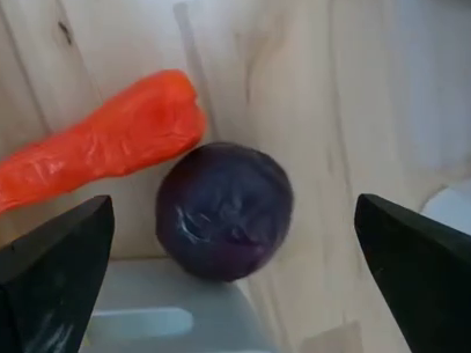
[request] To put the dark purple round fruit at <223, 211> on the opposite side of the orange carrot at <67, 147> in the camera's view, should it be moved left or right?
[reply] Left.
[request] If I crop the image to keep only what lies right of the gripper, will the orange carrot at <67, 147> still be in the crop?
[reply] No.
